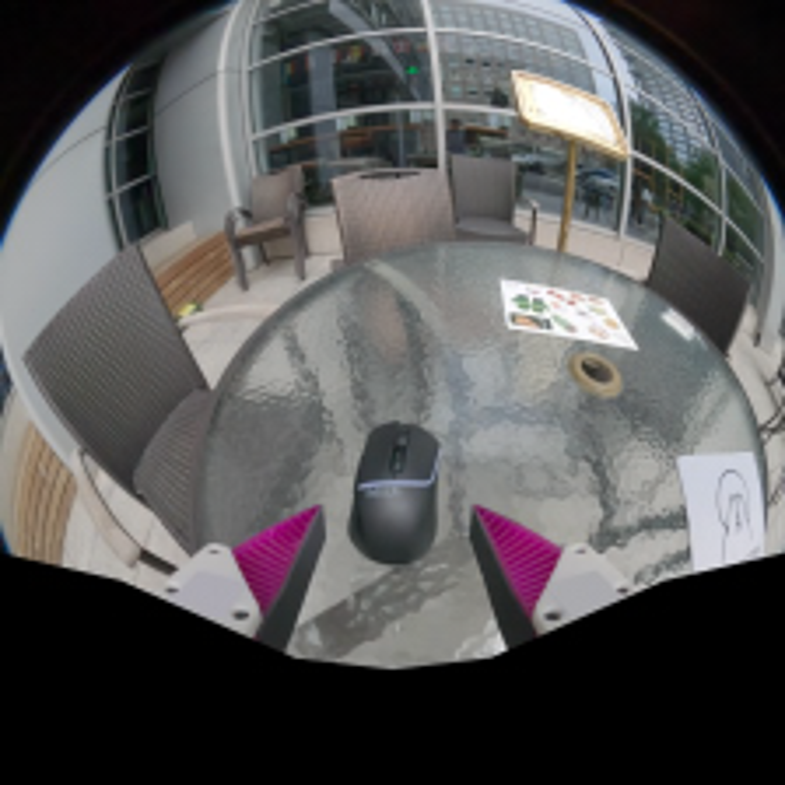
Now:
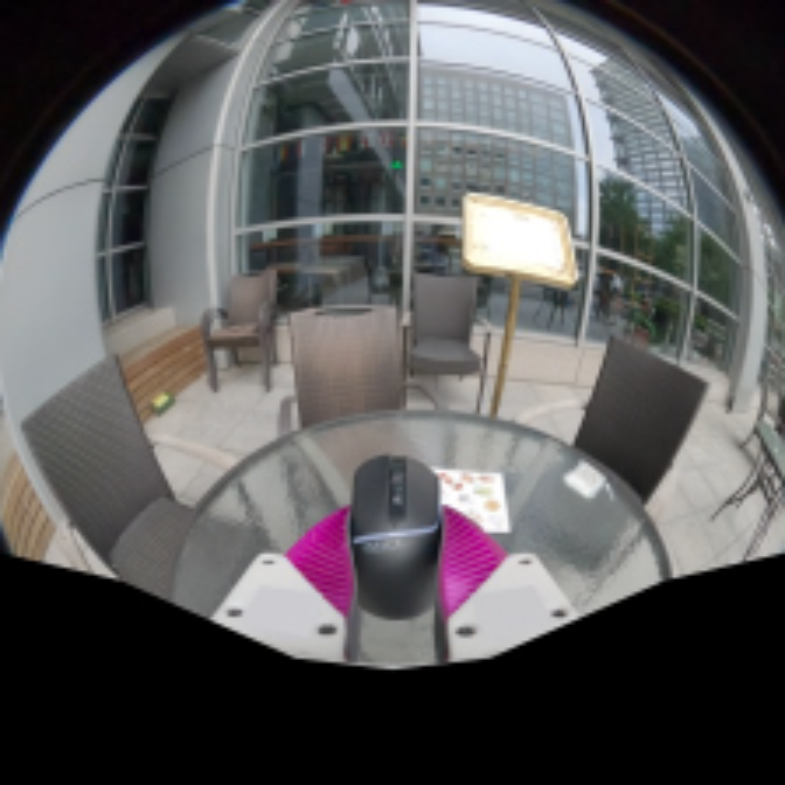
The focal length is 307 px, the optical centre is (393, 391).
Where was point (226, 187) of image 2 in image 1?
[236, 102]
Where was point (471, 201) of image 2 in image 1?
[517, 75]
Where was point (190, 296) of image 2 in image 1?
[209, 205]
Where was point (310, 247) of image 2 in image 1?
[331, 144]
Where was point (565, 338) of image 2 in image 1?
[607, 230]
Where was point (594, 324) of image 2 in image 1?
[630, 225]
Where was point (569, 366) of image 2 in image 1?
[611, 256]
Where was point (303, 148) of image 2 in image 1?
[311, 62]
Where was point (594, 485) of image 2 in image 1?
[687, 330]
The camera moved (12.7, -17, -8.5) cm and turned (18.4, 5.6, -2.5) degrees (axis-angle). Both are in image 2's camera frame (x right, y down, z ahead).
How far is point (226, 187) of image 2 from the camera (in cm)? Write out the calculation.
Same point in image 1: (236, 102)
Lens distortion: too large to triangulate
Depth ≈ 221.5 cm
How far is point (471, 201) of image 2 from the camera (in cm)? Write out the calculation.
Same point in image 1: (517, 75)
Lens distortion: too large to triangulate
Depth ≈ 94.8 cm
